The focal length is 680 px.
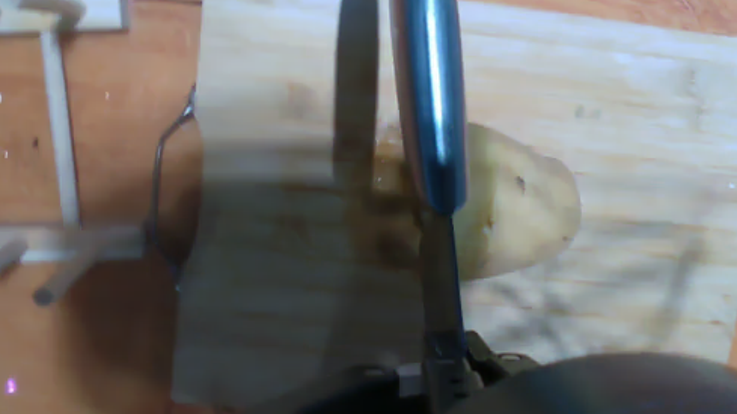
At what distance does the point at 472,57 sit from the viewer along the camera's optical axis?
0.375 metres

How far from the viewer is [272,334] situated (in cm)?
39.2

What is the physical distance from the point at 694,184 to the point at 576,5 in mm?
124

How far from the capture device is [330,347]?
15.68 inches

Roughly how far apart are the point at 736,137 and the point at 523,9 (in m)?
0.146

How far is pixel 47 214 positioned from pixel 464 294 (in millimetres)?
243

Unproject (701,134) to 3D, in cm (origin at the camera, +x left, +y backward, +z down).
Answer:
(-19.0, -39.9, -4.1)

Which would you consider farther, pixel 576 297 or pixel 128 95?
pixel 576 297

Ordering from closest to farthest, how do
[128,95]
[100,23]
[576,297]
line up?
[100,23] → [128,95] → [576,297]

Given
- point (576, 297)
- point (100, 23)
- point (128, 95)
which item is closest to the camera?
point (100, 23)

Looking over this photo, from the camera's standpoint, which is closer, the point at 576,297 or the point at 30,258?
the point at 30,258

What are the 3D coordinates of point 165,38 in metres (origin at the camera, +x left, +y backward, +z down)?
(0.111, -0.367, -0.092)

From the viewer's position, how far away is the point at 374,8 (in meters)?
0.363

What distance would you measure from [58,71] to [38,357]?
0.166 metres

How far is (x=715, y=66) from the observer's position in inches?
15.45

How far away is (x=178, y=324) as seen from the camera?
1.261 feet

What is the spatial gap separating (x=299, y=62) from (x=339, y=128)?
0.138ft

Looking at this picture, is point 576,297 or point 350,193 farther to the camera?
point 576,297

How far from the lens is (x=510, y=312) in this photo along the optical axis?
40.8 centimetres

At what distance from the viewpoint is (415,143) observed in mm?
190

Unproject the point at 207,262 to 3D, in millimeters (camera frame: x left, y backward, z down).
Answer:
(90, -379, 31)

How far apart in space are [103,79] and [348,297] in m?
0.183

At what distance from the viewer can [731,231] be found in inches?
16.30
